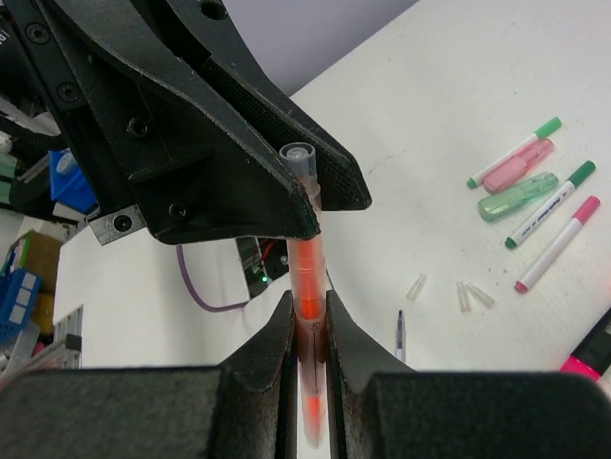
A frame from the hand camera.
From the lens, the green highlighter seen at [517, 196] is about 42.7 centimetres away.
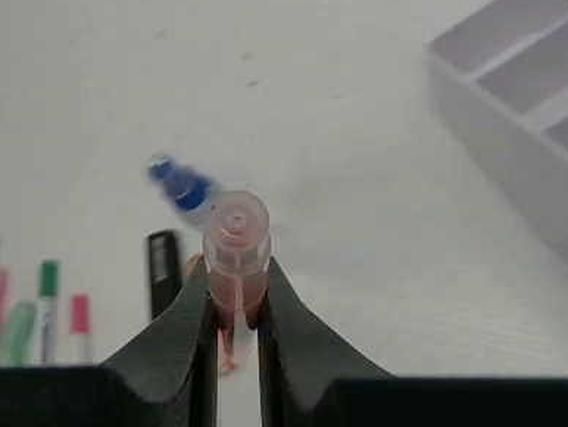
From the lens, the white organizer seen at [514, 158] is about 31.8 centimetres away.
